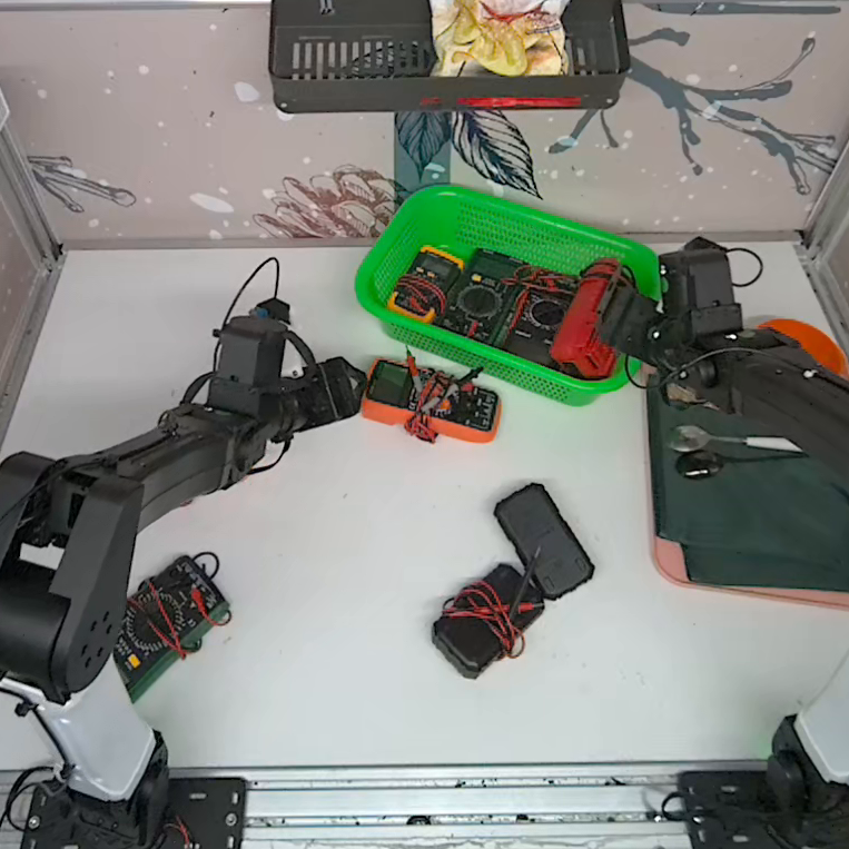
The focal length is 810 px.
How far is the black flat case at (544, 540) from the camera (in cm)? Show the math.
Edges: (517, 493), (572, 587)
Real size ~ 11.4 cm
Size in the image = sqrt((572 - 517)**2 + (587 - 493)**2) = 109 px
Depth = focal length * real size / size in the image = 810 * 11.4 / 109 = 84.7 cm
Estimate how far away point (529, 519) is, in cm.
90.1
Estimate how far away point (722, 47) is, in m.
1.06
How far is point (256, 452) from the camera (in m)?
0.74
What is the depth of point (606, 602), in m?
0.89
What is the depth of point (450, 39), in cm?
89.1
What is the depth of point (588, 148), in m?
1.19
